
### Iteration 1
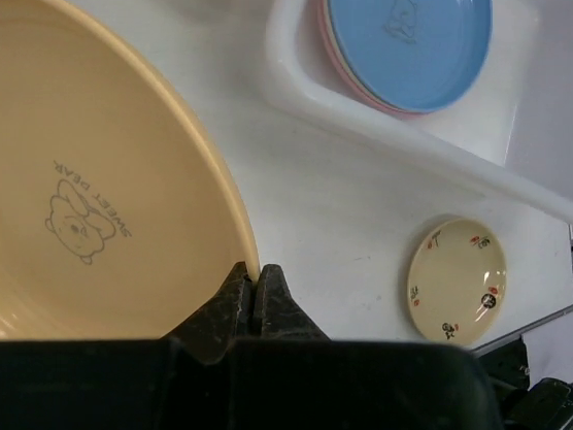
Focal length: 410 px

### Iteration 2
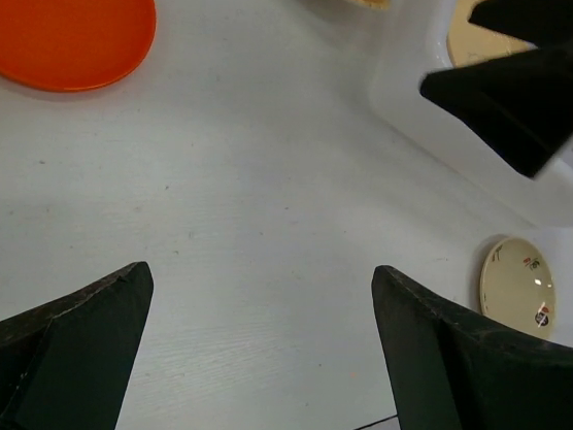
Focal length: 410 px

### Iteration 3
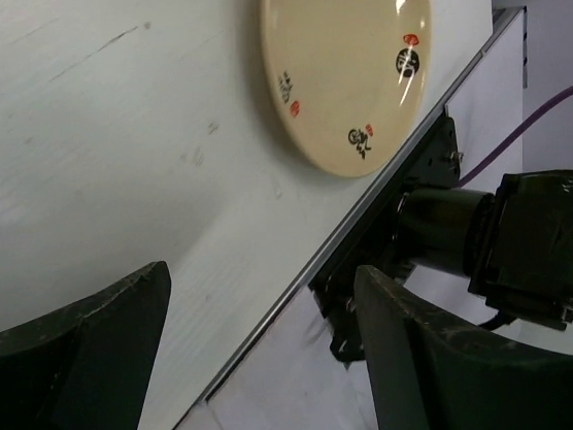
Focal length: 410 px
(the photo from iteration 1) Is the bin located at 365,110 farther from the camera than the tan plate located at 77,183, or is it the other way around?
The bin
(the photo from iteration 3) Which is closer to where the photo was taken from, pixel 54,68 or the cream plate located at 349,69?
Pixel 54,68
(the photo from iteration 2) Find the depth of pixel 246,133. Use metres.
0.385 meters
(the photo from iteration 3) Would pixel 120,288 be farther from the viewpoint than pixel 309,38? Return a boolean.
False
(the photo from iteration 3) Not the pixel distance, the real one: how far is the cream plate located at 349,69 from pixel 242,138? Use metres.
0.092 meters
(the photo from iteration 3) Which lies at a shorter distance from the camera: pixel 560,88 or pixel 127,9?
Pixel 127,9
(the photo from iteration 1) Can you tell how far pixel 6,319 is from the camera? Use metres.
0.196 meters
